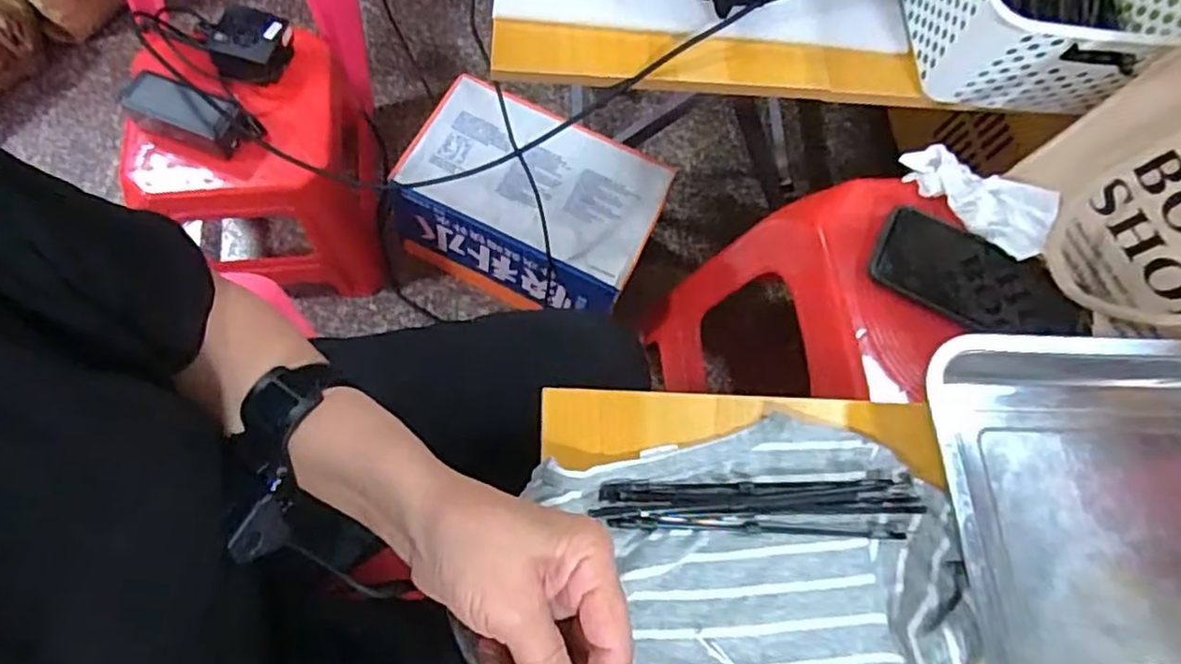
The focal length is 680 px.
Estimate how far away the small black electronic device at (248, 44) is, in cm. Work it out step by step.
Endpoints: (204, 43), (291, 43)
Real size ~ 10.7 cm
Size in pixels = 291 - 204 = 87 px
Distance from the camera = focal length * real size / size in pixels = 680 * 10.7 / 87 = 83.6 cm
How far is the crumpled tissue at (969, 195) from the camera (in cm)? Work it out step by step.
Endpoints: (898, 161), (1052, 225)
Real size ~ 14.2 cm
Size in pixels = sqrt((1052 - 898)**2 + (225 - 161)**2) = 167 px
Distance from the camera = focal length * real size / size in pixels = 680 * 14.2 / 167 = 57.8 cm
